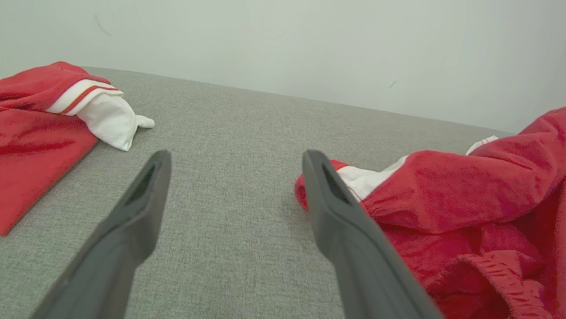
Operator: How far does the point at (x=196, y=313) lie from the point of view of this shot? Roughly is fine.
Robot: That's 18 centimeters.
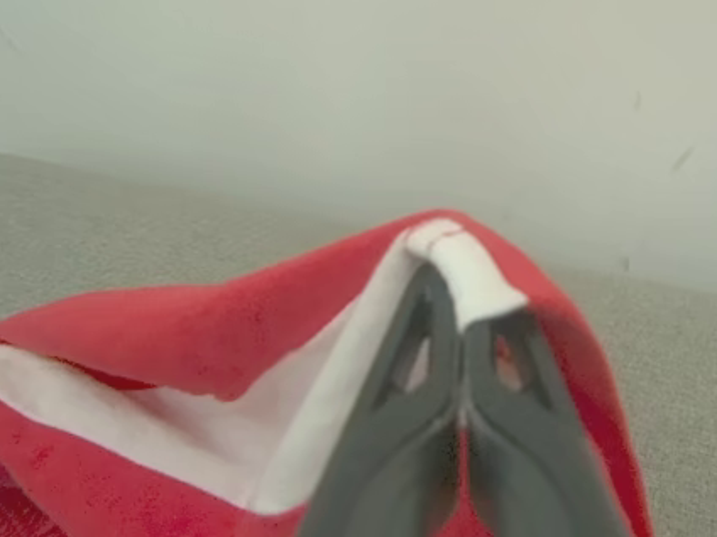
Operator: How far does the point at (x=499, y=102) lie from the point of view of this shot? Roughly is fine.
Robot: That's 53 centimeters.
